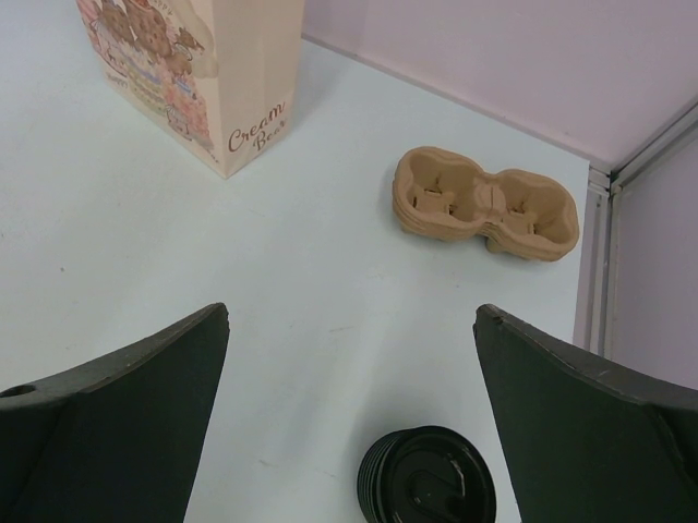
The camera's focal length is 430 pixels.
Question: I'm trying to figure out if the spot at (x=516, y=366) or the spot at (x=630, y=434) is closer to the camera. Which?
Answer: spot at (x=630, y=434)

Question: I'm trying to figure out if the spot at (x=432, y=354) or the spot at (x=77, y=372) is closer to the camera. Which?
Answer: spot at (x=77, y=372)

Question: I'm trying to figure out if the spot at (x=0, y=314) or the spot at (x=596, y=430) is closer to the camera. Which?
Answer: spot at (x=596, y=430)

Question: Distance of the spot at (x=40, y=418) from the lens (meters)? Digits only.
Answer: 0.062

Question: Taking depth into account, what's the distance between the spot at (x=0, y=314) and the spot at (x=77, y=372) (meters)? Digits only.
Answer: 0.392

Question: Distance, the spot at (x=40, y=418) to the spot at (x=432, y=354) (meters)? Digits only.
Answer: 0.405

